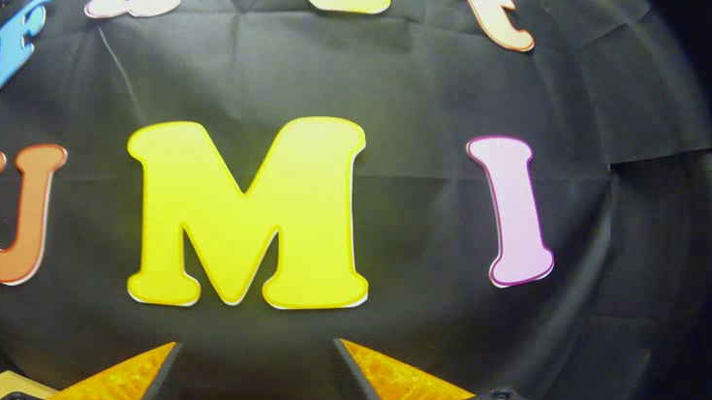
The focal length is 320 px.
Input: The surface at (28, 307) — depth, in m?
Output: 0.272 metres
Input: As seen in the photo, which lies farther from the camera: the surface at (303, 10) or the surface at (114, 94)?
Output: The surface at (303, 10)
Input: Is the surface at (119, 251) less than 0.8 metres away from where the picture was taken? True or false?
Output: True
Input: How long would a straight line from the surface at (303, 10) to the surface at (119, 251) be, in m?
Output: 0.612 metres
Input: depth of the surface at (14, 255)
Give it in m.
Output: 0.275 metres
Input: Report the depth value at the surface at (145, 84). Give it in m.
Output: 0.397 metres
